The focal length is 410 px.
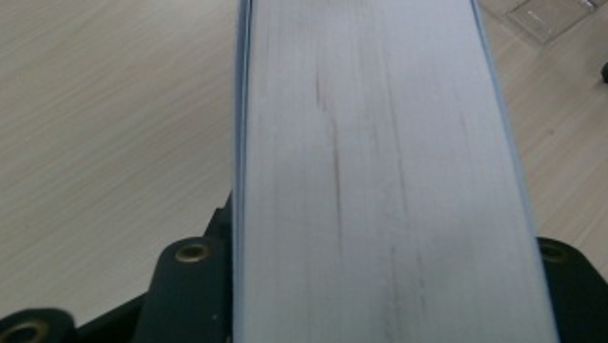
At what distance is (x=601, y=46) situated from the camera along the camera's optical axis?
0.363m

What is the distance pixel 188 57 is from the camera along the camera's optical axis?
354mm

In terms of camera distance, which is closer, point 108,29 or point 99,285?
point 99,285

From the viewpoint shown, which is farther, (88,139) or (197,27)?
(197,27)

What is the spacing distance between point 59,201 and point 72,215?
0.016 meters

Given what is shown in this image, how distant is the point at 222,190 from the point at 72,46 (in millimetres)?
197

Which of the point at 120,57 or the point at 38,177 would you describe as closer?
the point at 38,177

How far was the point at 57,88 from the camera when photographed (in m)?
0.342

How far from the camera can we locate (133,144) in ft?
1.053

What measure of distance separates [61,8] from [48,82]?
0.273 feet

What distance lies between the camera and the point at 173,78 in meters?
0.345

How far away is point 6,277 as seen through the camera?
11.08 inches

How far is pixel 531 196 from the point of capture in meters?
0.307

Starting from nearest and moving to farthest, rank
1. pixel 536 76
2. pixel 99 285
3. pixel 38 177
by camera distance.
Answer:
pixel 99 285 < pixel 38 177 < pixel 536 76

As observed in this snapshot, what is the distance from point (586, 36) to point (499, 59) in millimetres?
91

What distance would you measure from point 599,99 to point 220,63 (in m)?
0.324

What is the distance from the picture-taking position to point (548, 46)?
36.3 centimetres

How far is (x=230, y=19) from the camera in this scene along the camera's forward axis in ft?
1.220

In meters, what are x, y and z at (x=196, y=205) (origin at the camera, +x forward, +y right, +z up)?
(0.302, -0.079, -0.025)

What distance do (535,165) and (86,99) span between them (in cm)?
36.4

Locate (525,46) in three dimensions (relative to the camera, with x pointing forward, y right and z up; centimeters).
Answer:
(36.2, 19.9, 11.2)

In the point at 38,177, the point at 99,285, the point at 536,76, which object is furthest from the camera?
the point at 536,76

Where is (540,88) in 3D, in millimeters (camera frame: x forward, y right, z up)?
(344, 202, 71)
